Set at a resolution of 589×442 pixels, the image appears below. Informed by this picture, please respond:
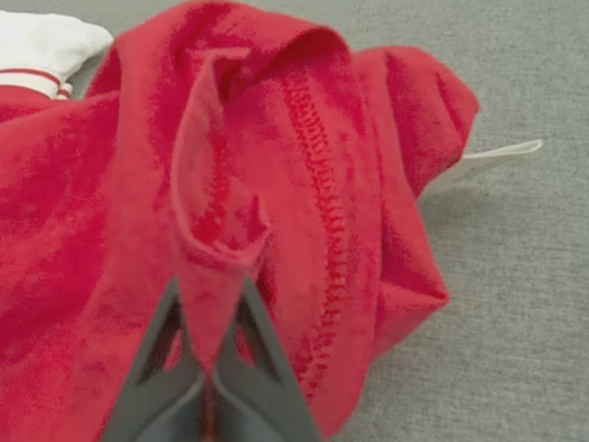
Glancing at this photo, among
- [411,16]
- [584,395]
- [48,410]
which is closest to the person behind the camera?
[48,410]

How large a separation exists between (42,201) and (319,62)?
2.69 inches

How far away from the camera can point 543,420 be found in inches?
5.97

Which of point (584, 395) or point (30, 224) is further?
point (584, 395)

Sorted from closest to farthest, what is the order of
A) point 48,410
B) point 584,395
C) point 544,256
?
point 48,410 < point 584,395 < point 544,256

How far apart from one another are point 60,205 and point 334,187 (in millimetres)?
59

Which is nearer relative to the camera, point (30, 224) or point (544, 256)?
point (30, 224)

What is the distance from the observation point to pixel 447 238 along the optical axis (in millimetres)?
192

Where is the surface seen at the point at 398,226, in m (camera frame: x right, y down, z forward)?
(0.021, 0.001, 0.138)

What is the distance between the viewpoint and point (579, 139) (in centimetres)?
22.5

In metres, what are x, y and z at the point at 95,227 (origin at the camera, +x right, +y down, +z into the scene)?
(-0.043, 0.001, 0.132)

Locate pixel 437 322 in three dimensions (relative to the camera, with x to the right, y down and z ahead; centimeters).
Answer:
(3.6, 2.6, 17.1)

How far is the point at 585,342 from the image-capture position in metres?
0.166

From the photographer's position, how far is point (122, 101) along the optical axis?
0.421 ft

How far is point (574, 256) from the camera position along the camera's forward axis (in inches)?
7.33

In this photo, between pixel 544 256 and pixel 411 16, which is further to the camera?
pixel 411 16

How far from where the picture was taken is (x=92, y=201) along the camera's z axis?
0.135m

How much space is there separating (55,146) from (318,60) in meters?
0.061

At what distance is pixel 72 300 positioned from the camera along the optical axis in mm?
129

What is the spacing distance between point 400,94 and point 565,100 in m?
0.113

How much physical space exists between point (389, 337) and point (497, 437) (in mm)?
36

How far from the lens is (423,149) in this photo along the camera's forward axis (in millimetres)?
158

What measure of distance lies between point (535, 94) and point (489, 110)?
0.067 ft
